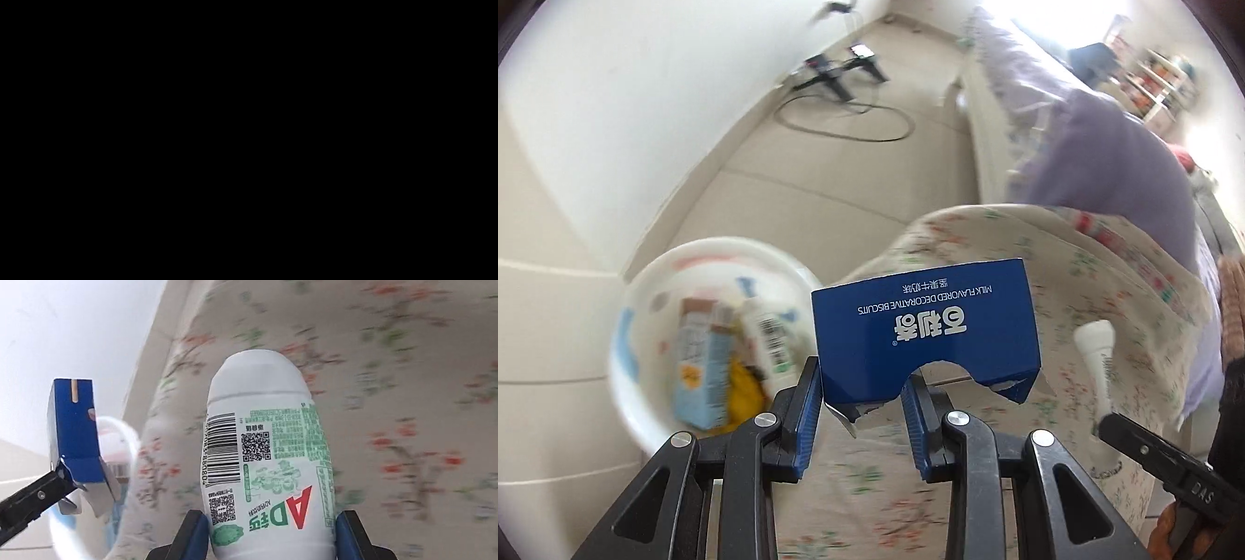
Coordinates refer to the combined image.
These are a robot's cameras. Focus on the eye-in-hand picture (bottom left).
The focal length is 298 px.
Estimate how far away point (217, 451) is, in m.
0.110
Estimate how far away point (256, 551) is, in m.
0.094
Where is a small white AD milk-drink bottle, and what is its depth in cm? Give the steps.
Location: (272, 481)
Opposite edges: (203, 504), (334, 491)
Size in the image = sqrt((334 - 203)**2 + (504 - 491)**2) = 132 px
Physical size ~ 4.9 cm
Distance from the camera = focal length * physical size / size in the image = 298 * 4.9 / 132 = 11.1 cm
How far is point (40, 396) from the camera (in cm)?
47.2
